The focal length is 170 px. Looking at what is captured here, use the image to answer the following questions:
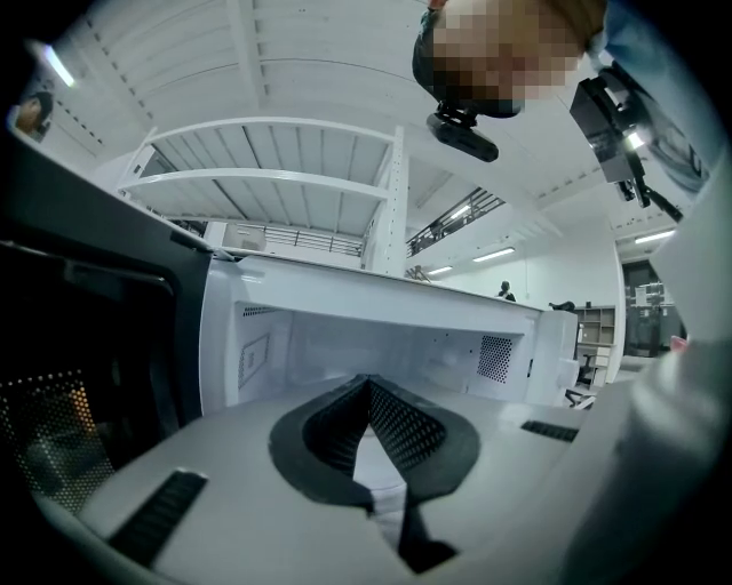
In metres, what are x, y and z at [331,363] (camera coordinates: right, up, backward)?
(-0.074, -0.158, -0.351)

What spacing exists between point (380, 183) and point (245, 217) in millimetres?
1012

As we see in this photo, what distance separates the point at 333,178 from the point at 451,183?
13.468 ft

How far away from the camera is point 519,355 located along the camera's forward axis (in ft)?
0.500

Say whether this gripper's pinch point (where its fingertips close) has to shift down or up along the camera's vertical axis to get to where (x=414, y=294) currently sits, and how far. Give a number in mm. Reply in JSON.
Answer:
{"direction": "up", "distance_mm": 51}

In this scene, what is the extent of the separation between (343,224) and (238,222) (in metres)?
0.843

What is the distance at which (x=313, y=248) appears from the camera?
16.501 feet

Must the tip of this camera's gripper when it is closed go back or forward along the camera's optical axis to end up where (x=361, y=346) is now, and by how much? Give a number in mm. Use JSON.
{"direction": "forward", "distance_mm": 255}

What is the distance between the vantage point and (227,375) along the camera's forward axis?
0.087m

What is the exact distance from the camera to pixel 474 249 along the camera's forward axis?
13.425 ft

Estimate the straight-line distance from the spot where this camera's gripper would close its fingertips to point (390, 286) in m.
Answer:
0.057

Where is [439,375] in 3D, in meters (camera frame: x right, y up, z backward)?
(0.134, -0.153, -0.279)

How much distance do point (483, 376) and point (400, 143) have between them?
1111mm

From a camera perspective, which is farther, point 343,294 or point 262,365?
point 262,365

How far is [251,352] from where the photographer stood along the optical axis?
193 millimetres

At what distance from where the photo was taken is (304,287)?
3.95 inches

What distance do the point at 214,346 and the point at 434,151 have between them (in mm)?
2198

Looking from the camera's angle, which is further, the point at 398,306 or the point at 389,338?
the point at 389,338

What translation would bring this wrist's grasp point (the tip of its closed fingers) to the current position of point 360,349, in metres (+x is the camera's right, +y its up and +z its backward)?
(-0.018, -0.074, -0.255)

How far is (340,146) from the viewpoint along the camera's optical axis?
0.879 metres

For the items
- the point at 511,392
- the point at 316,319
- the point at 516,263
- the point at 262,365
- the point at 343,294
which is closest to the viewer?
the point at 343,294

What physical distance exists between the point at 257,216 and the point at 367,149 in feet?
2.883

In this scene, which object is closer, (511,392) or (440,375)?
(511,392)

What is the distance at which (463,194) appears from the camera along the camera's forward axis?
3632 mm

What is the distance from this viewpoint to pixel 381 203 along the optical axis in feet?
2.637

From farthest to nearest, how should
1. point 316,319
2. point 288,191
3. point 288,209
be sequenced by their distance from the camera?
point 288,209, point 288,191, point 316,319

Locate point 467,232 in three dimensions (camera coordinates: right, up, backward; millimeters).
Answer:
(2291, 1315, -3454)
